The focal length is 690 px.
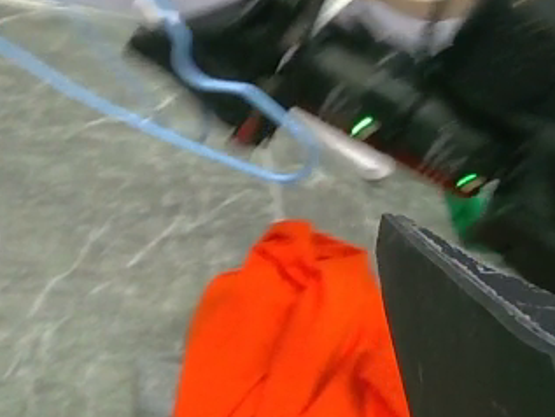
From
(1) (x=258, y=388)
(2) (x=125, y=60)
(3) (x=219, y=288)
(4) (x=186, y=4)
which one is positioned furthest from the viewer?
(4) (x=186, y=4)

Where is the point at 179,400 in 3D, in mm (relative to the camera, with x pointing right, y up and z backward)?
(-77, -149, -544)

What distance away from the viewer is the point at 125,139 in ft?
2.389

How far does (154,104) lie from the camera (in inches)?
30.40

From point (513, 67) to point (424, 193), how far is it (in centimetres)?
54.5

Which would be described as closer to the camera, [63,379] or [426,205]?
[63,379]

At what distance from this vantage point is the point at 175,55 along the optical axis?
1.231 ft

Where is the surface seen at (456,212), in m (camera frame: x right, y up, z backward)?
(0.205, -0.003, -0.819)

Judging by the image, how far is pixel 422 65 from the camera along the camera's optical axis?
1.127 ft

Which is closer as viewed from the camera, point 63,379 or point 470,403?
point 470,403

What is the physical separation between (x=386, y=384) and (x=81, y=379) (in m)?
0.248

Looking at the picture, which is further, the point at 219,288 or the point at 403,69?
the point at 219,288

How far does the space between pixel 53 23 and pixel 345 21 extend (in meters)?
0.557

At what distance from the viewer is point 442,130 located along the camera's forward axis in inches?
13.40

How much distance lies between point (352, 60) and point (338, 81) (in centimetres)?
1.2

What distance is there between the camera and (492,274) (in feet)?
0.364

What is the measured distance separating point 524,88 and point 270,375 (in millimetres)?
323

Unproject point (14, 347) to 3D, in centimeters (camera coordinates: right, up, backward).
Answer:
(-21.9, -11.6, -56.3)

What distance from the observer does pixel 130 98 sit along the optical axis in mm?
764

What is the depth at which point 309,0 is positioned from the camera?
318mm

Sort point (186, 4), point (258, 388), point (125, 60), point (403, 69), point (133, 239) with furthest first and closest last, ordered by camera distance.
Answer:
point (186, 4)
point (125, 60)
point (133, 239)
point (258, 388)
point (403, 69)

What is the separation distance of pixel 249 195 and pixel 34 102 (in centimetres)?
25.3

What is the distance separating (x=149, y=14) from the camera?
0.808 meters
